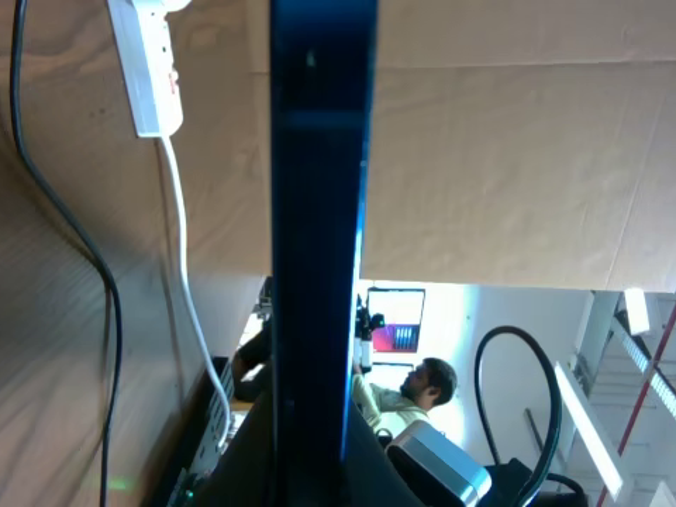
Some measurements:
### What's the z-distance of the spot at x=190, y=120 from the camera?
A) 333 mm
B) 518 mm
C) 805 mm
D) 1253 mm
B

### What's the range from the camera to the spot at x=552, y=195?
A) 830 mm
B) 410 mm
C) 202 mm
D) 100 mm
A

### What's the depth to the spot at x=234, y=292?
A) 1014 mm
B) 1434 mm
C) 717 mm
C

